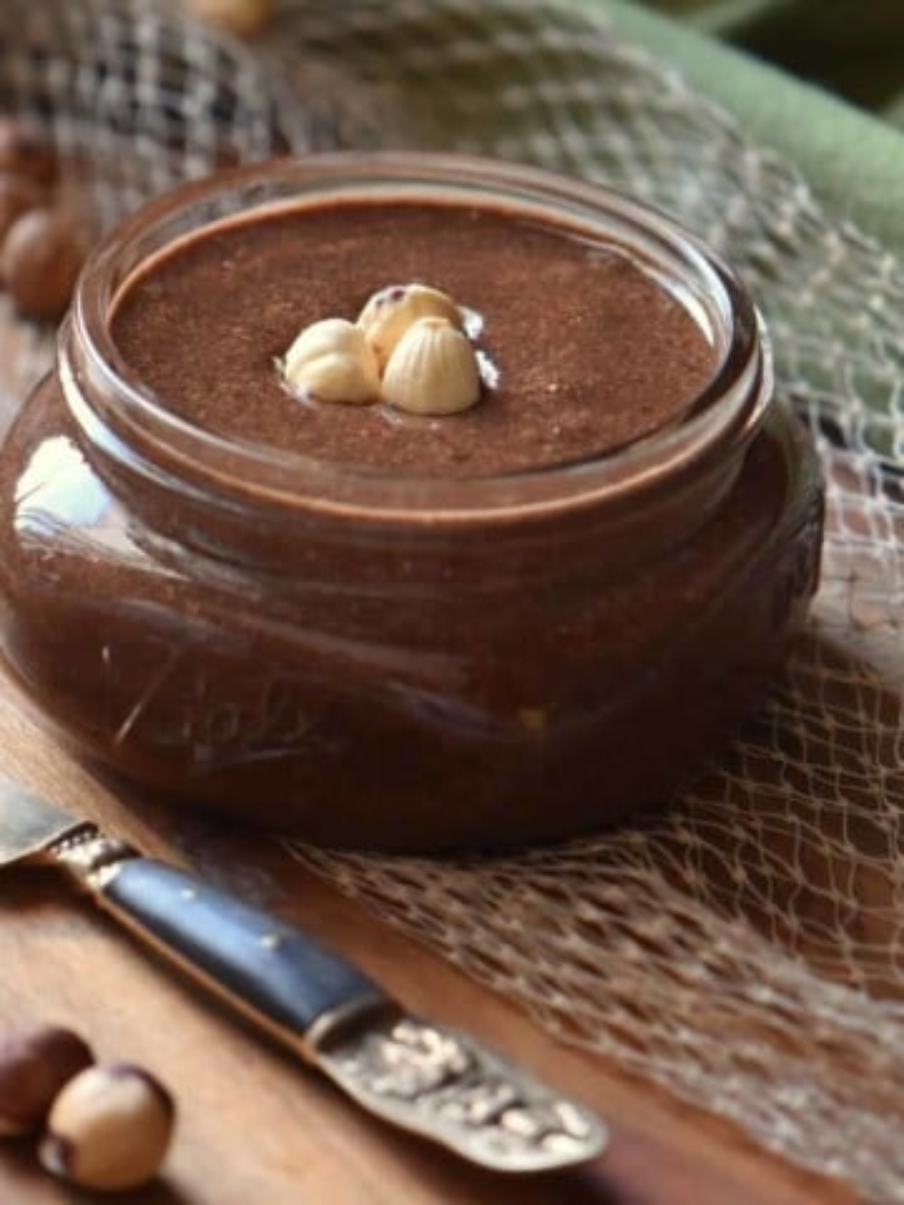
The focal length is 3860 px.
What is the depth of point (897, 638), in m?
0.49
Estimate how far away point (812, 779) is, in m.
0.47
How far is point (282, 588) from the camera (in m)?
0.43
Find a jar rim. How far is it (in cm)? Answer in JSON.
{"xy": [377, 488], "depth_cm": 42.8}
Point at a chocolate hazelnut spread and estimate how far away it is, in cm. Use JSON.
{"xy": [490, 262], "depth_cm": 48.3}
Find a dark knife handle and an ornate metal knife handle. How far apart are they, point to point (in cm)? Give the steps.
Dark knife handle: at (237, 950), depth ≈ 41.8 cm
Ornate metal knife handle: at (460, 1095), depth ≈ 40.3 cm
Gap across the image ≈ 2.8 cm
Depth gap = 41.8 - 40.3 = 1.5 cm
Straight-line distance = √(gap across the image² + depth gap²) = √(2.8² + 1.5²) = 3.2 cm
